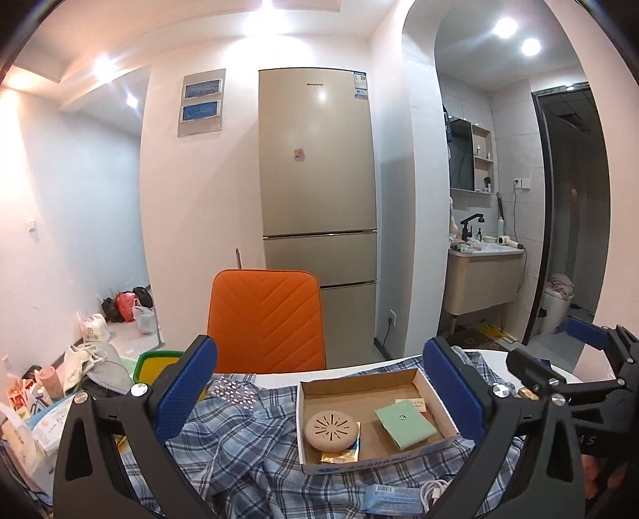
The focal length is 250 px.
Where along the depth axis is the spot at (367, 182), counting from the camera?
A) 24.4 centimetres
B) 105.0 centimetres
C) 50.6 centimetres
B
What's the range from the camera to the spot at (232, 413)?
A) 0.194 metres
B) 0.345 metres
B
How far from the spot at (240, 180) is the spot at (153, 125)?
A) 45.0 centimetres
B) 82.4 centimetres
B
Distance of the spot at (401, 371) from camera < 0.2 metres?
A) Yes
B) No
B
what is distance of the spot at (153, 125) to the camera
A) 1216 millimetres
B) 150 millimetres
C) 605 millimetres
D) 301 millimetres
A
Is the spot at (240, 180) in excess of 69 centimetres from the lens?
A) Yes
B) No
A
